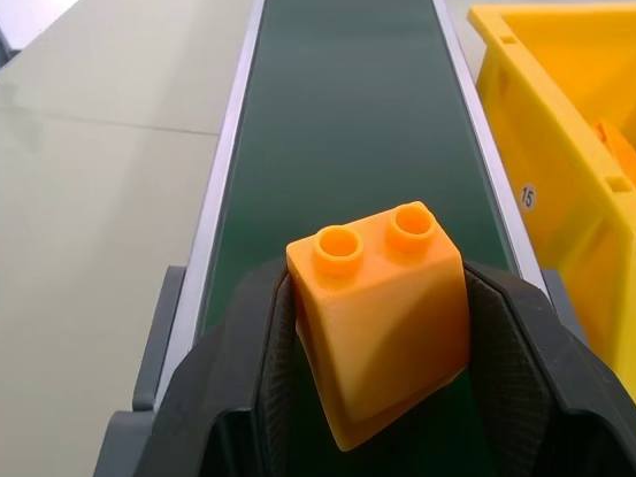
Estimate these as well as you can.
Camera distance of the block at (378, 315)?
0.084 meters
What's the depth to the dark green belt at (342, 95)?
0.168 meters
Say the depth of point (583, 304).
0.141 meters
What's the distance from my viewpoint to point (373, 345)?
0.086 meters
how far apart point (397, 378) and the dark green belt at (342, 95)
0.112 meters
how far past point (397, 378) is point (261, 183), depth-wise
0.048 meters
